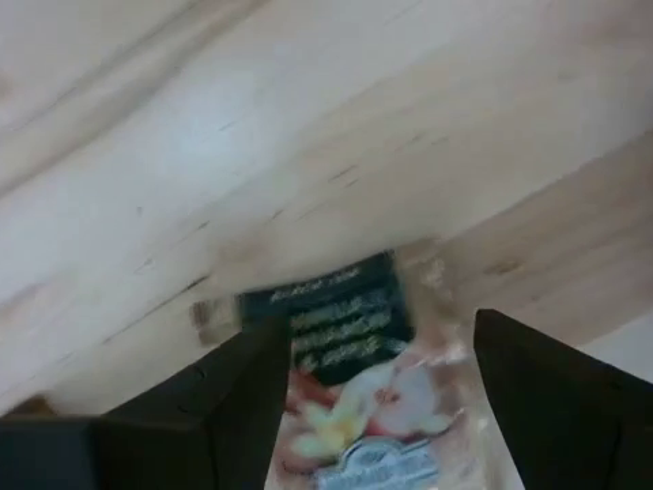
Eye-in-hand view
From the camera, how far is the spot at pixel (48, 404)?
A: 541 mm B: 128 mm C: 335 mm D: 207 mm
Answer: B: 128 mm
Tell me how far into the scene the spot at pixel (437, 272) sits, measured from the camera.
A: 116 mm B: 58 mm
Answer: A: 116 mm
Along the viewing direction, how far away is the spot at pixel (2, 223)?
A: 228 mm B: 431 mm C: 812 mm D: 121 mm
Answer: D: 121 mm
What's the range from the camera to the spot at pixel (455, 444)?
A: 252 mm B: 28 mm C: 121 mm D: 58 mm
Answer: C: 121 mm
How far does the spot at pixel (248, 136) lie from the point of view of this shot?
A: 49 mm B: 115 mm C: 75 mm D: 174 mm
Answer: B: 115 mm
